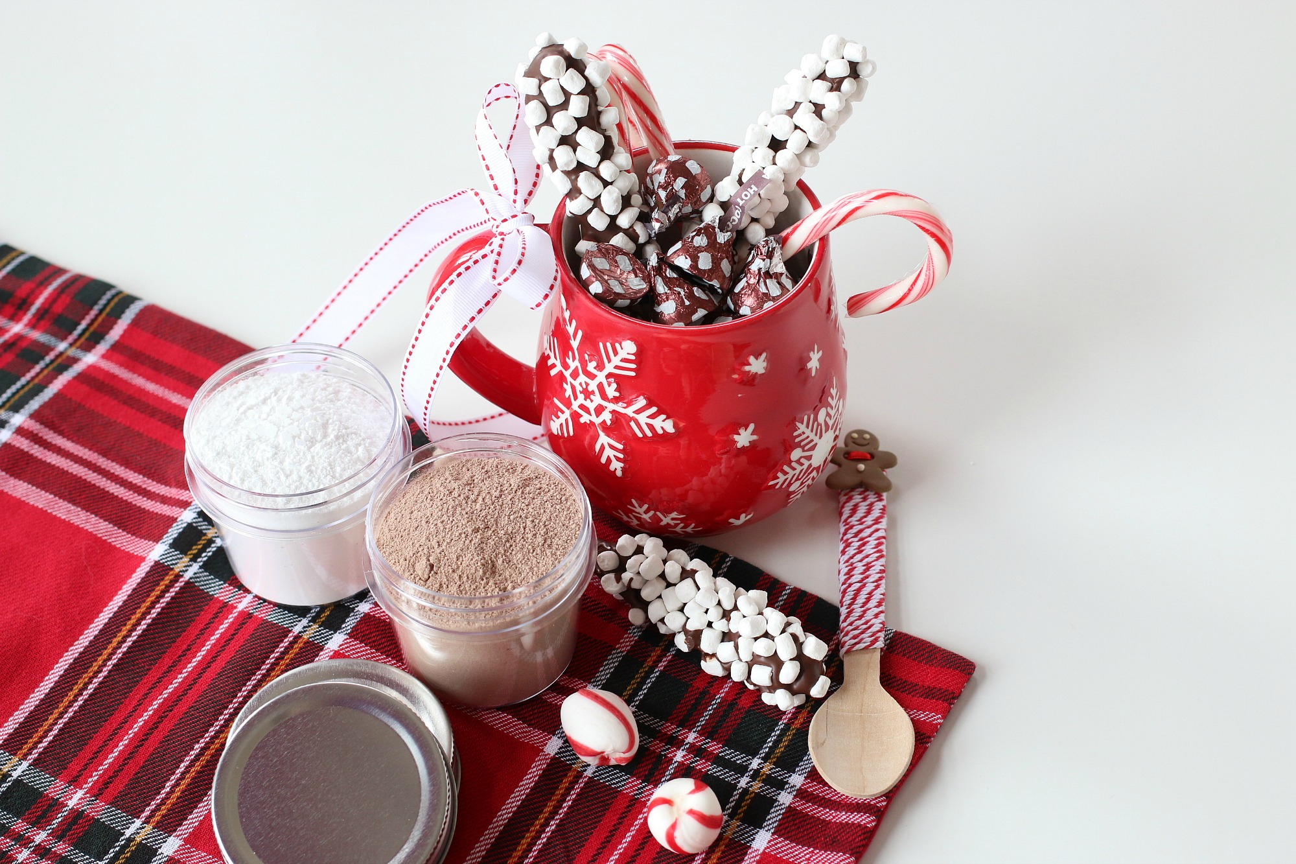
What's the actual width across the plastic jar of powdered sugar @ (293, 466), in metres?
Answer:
About 0.068m.
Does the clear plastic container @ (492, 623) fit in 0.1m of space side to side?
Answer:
Yep.
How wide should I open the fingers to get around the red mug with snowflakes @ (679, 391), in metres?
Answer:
About 0.121m.
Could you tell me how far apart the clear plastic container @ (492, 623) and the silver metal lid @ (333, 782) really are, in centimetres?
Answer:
About 6.7cm.
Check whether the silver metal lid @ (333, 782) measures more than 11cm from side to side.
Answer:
Nope.
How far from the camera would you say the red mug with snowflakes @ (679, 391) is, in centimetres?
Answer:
About 50.2cm.
